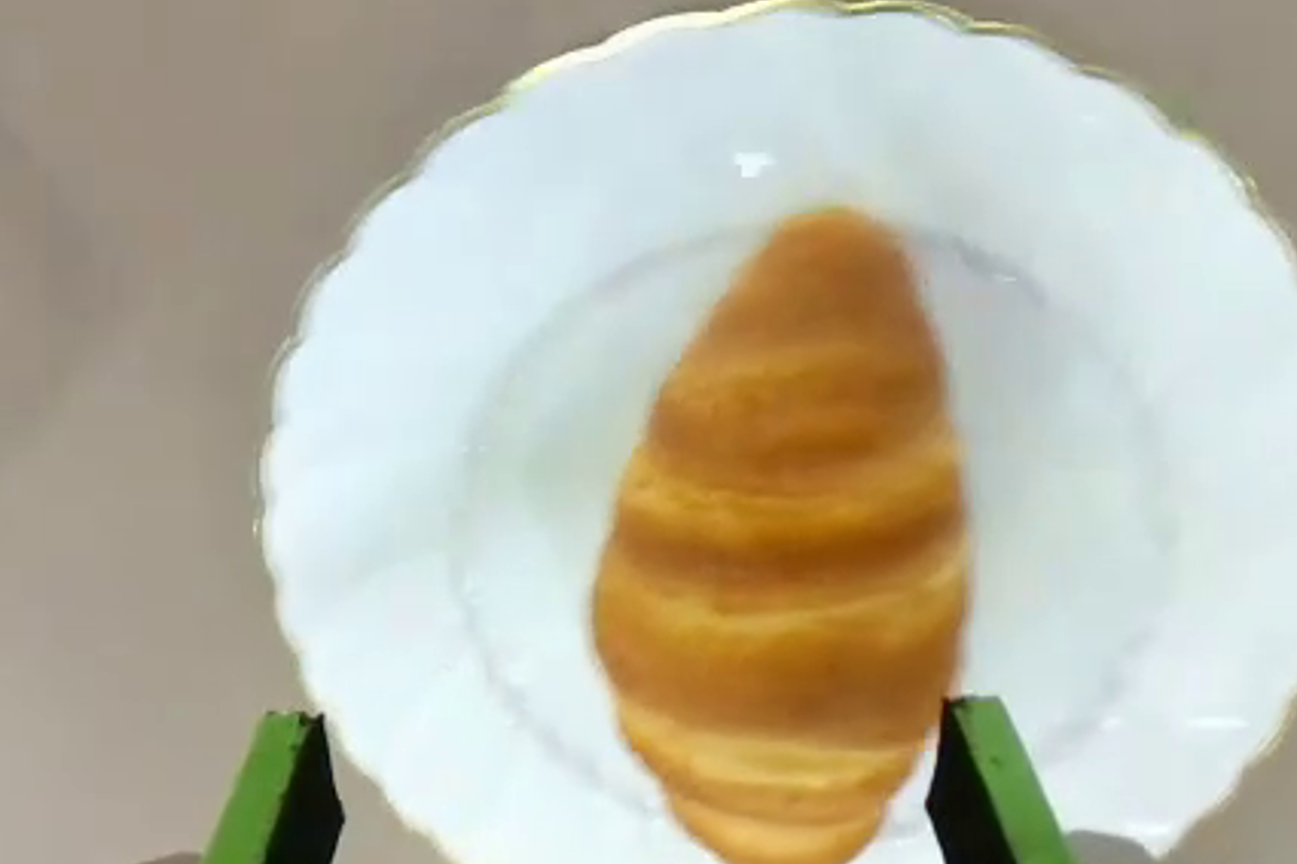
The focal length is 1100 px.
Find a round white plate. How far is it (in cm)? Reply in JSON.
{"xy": [370, 593], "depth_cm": 22.6}
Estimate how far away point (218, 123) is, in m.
0.199
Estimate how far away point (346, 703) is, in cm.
23.8
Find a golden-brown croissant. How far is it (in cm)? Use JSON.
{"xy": [788, 544], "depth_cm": 17.0}
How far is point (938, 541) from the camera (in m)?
0.173
